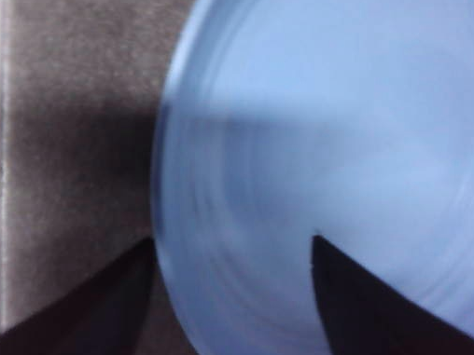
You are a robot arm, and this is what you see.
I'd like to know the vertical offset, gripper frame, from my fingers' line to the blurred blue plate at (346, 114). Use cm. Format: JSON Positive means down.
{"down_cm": -3.1}
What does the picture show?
A blurry close-up of a round, light blue plate-like object on a grey-brown surface, with two dark gripper fingers at the bottom edge.
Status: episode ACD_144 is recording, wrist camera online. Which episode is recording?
The episode being recorded is ACD_144.
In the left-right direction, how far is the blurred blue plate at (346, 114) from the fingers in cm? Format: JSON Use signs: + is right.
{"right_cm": 3.9}
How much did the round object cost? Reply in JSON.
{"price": null, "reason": "The price can't be told from the photo."}
